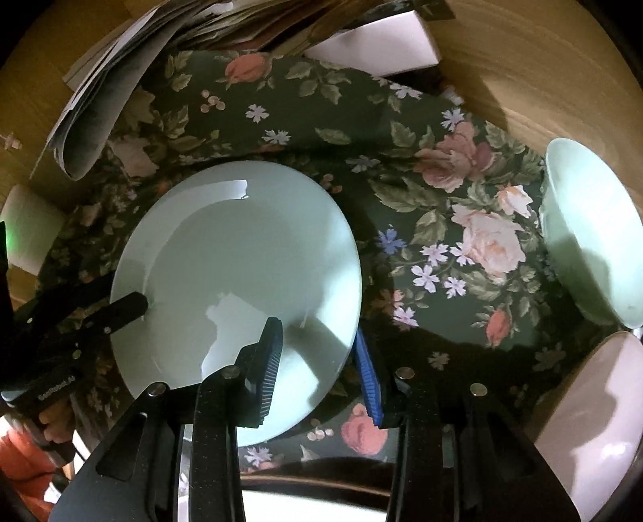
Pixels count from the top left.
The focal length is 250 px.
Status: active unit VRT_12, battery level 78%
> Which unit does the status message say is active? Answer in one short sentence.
The active unit is VRT_12.
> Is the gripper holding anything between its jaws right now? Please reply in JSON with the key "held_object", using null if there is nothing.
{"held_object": null}
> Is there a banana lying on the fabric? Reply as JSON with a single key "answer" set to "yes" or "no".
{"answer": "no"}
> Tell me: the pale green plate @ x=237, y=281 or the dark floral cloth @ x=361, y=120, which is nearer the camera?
I'd say the dark floral cloth.
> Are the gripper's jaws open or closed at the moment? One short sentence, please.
The gripper's jaws are open.
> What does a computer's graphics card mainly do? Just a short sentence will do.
A graphics card mainly renders the images shown on the screen.
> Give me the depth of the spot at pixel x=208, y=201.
15.8 cm from the camera.
